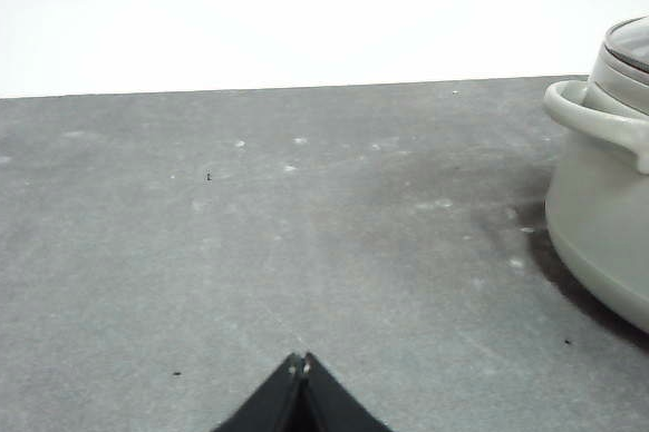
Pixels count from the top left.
Of the lid @ (628, 39) and the pot @ (598, 195), which is nearer to your fingertips?
My pick is the pot.

